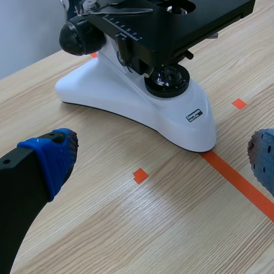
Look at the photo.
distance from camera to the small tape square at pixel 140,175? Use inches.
12.9 inches

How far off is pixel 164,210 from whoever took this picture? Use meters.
0.293 meters

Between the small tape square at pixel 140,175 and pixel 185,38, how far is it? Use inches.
7.7 inches

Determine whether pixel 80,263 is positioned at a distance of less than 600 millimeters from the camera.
yep

